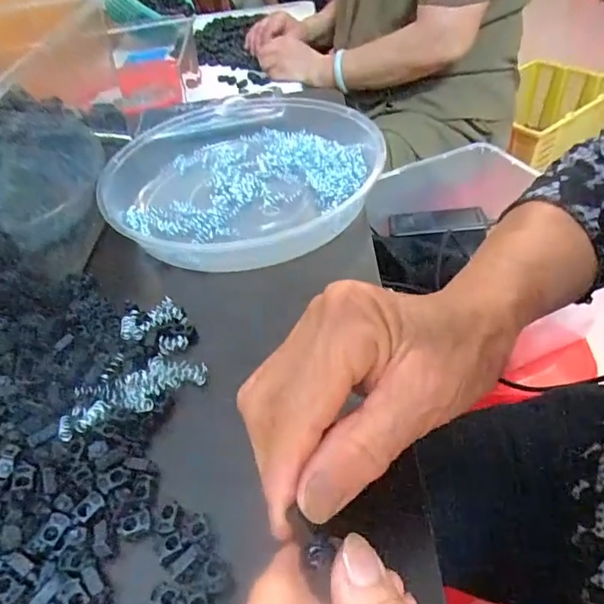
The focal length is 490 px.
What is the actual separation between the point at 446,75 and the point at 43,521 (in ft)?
2.760

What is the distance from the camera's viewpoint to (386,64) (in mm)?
777

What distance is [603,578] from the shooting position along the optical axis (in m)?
0.260

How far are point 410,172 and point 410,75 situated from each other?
208mm

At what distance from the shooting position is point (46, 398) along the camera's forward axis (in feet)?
0.906

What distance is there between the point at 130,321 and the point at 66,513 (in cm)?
12.5

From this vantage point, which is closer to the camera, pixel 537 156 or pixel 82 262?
pixel 82 262

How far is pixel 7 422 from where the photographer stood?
260 millimetres

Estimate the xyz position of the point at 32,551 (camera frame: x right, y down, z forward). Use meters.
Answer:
(-0.121, 0.112, 0.219)

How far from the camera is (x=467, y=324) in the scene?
0.605 feet

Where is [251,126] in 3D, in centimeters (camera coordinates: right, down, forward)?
(-5.5, -19.3, 53.6)

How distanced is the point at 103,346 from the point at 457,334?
22.4cm

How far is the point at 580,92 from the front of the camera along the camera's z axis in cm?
173.1

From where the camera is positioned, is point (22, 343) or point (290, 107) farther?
point (290, 107)

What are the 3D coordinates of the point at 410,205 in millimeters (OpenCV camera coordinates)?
(165, -145, 736)

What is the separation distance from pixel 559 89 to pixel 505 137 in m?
1.115

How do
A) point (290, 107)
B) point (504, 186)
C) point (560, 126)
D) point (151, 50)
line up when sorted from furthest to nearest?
point (560, 126)
point (151, 50)
point (504, 186)
point (290, 107)

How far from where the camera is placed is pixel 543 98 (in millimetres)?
1729

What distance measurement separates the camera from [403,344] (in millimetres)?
172

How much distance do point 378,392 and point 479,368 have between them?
0.041m

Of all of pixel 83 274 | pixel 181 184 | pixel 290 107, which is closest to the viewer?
pixel 83 274

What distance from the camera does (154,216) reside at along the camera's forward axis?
1.348ft
